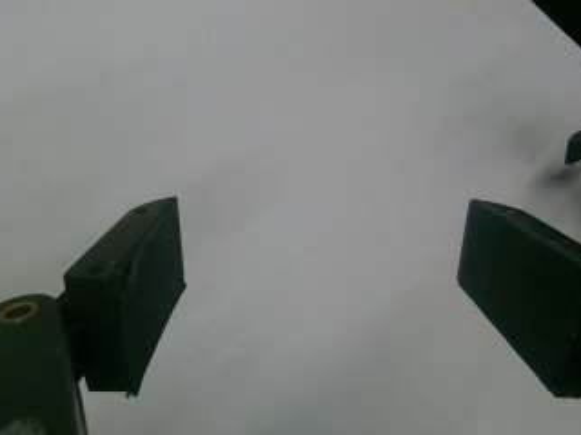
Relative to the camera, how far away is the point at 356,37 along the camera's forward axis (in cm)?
31.6

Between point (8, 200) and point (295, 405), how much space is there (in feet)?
0.539

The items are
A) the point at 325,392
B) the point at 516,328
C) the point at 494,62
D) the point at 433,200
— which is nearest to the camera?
the point at 516,328

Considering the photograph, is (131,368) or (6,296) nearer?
(131,368)

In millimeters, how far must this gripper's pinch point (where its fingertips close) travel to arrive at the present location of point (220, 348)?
101

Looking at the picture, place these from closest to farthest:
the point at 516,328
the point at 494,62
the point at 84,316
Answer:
the point at 84,316 → the point at 516,328 → the point at 494,62

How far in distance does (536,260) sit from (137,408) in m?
0.157

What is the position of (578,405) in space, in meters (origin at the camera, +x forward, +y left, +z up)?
(0.243, -0.176, -0.115)

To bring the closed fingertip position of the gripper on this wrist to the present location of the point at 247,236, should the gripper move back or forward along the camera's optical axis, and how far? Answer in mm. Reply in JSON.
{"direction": "forward", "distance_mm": 100}

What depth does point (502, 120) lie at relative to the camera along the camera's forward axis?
0.339 m

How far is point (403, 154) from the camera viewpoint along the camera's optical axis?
0.280 meters

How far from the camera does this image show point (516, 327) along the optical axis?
0.086m

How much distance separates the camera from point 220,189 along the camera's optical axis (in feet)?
0.716

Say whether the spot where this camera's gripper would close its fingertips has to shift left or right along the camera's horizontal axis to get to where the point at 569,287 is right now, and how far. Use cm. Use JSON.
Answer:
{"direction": "right", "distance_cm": 4.4}

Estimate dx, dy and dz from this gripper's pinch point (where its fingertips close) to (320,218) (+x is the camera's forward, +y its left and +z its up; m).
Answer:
(0.121, -0.010, 0.002)

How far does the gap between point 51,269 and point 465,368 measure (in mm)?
222

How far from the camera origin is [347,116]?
0.276 metres

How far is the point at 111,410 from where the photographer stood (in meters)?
0.159

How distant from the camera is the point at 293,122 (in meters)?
0.257

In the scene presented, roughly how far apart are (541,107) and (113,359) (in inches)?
16.46

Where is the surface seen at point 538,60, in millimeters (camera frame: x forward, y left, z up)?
(399, -249, 158)

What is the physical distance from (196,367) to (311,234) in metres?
0.093

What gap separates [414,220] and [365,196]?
3.7 centimetres

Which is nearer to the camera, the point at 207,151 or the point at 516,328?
the point at 516,328

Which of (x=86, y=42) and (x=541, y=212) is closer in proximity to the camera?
(x=86, y=42)

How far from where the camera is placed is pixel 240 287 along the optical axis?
19.9 centimetres

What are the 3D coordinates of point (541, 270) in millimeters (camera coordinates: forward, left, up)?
(80, -50, -11)
